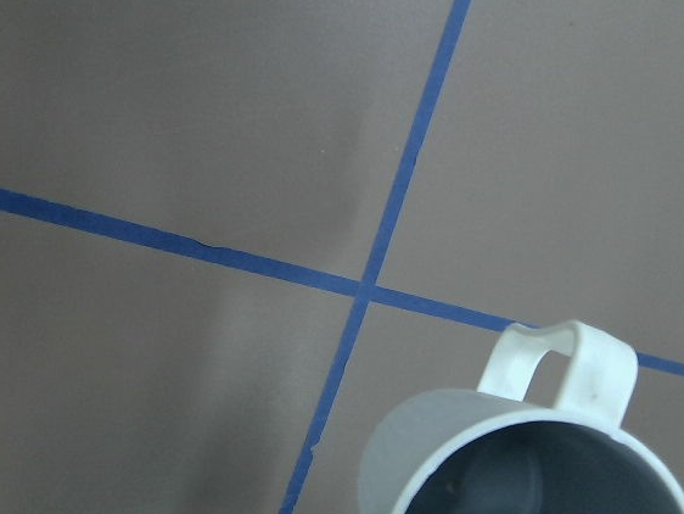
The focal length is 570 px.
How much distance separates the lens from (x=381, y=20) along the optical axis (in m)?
0.290

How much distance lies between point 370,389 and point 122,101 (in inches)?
8.36

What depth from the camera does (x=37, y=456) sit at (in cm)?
28.7

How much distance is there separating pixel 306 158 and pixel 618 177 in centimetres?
21.5

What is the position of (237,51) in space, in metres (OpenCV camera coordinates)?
(-0.050, -0.098, 0.270)

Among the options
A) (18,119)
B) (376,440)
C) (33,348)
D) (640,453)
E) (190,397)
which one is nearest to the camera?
(640,453)

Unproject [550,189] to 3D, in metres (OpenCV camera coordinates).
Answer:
(0.131, -0.042, 0.356)

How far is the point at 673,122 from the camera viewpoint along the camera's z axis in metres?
0.377

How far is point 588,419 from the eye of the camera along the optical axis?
0.462ft

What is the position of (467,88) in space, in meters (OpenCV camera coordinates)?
(0.071, -0.095, 0.318)

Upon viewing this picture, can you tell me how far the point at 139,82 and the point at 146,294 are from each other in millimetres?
103

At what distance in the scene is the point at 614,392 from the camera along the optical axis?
0.483 ft

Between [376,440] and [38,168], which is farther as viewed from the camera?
[38,168]

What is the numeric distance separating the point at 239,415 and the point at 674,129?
1.103 ft

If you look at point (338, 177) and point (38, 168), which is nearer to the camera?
point (38, 168)

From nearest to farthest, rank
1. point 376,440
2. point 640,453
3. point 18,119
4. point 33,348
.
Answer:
point 640,453, point 376,440, point 18,119, point 33,348

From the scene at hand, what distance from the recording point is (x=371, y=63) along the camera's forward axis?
29.5 centimetres

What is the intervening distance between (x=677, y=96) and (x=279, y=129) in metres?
0.270

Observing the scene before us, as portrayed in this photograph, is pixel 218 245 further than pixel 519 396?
Yes

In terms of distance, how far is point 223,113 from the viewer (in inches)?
10.85

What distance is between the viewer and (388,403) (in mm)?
357

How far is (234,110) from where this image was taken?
0.277 meters

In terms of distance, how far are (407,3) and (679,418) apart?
393mm
